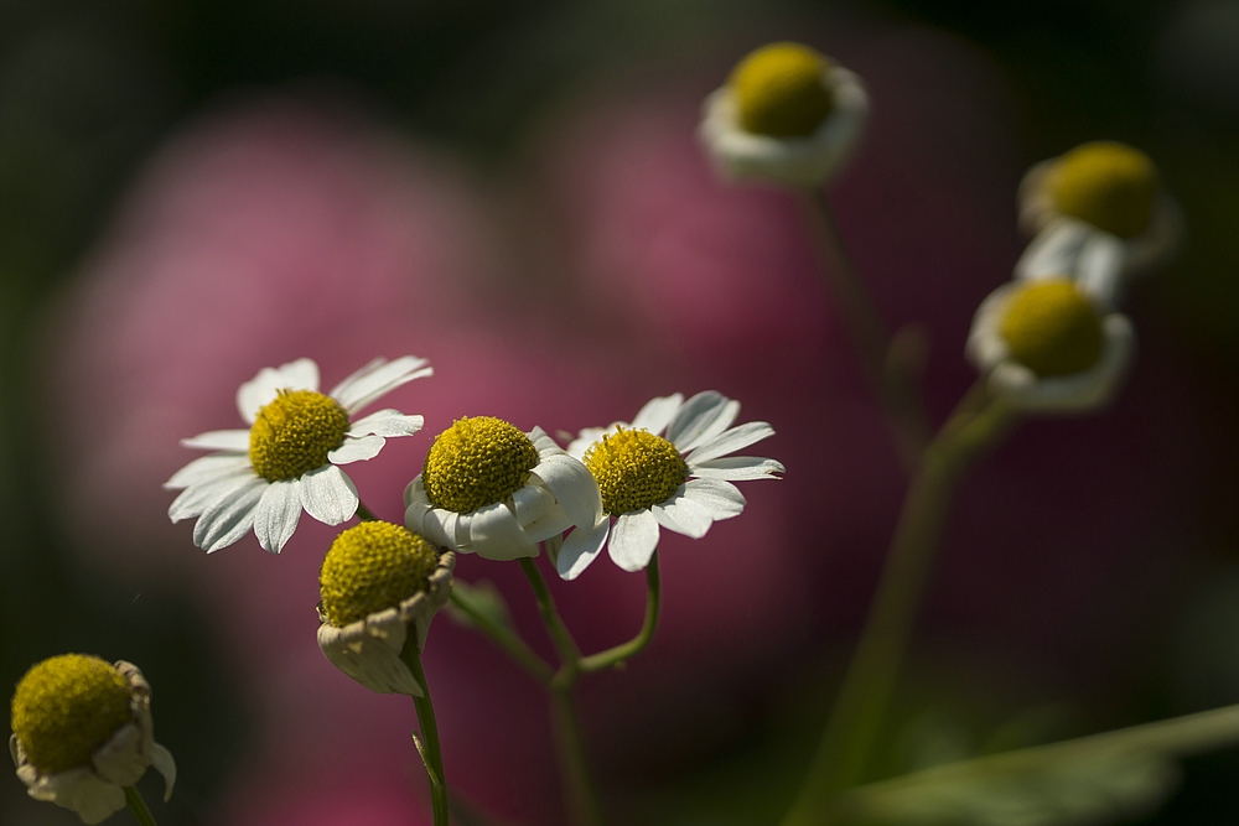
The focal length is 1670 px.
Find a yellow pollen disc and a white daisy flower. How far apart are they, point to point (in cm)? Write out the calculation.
Yellow pollen disc: at (68, 710), depth ≈ 10.2 cm
White daisy flower: at (290, 452), depth ≈ 11.4 cm
Gap in the image plane ≈ 1.9 cm
Depth gap = 11.4 - 10.2 = 1.2 cm
Distance = √(gap in the image plane² + depth gap²) = √(1.9² + 1.2²) = 2.2 cm
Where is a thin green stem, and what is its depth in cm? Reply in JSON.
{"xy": [641, 637], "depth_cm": 11.4}
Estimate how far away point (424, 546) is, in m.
0.105
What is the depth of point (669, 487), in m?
0.111
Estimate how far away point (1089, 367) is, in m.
0.151
